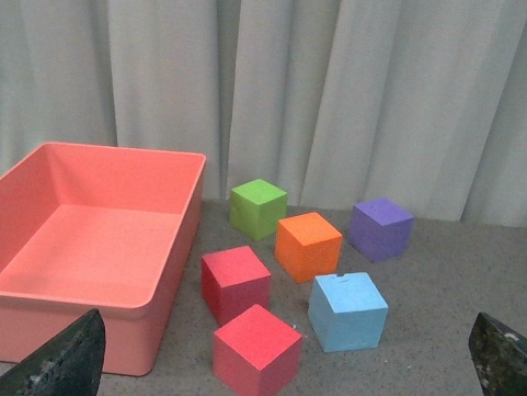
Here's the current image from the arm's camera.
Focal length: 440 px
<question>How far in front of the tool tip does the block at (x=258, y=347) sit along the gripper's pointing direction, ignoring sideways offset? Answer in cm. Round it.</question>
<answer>21 cm</answer>
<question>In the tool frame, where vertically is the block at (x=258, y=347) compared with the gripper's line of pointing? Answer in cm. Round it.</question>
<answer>down: 21 cm</answer>
